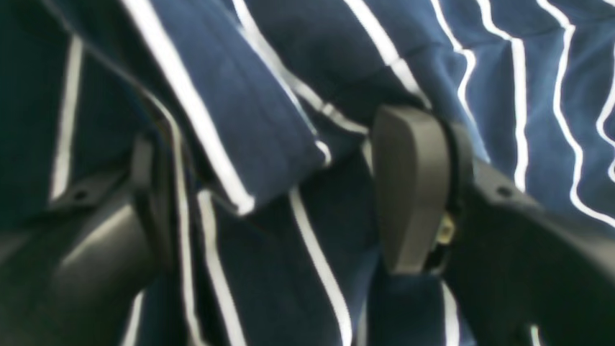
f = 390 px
What's the depth of pixel (44, 317) in this frame?
Options: 0.062 metres | 0.122 metres
0.062 metres
From this vantage point, how far off is pixel (37, 179)?
Options: 0.188 metres | 0.089 metres
0.089 metres
the depth at pixel (483, 29)?
Options: 0.036 metres | 0.018 metres | 0.070 metres | 0.137 metres
0.137 metres
What distance separates pixel (304, 79) from the camera?
Options: 0.047 metres | 0.101 metres | 0.022 metres | 0.010 metres
0.101 metres
In the actual world, pixel (455, 180) is how far from pixel (379, 32)?
Options: 0.043 metres | 0.023 metres
0.043 metres
In this picture, how far from the camera is pixel (455, 180)?
Options: 0.085 metres | 0.130 metres
0.085 metres
Need depth of pixel (379, 32) from the camera.
Options: 0.099 metres | 0.044 metres | 0.066 metres | 0.030 metres
0.099 metres
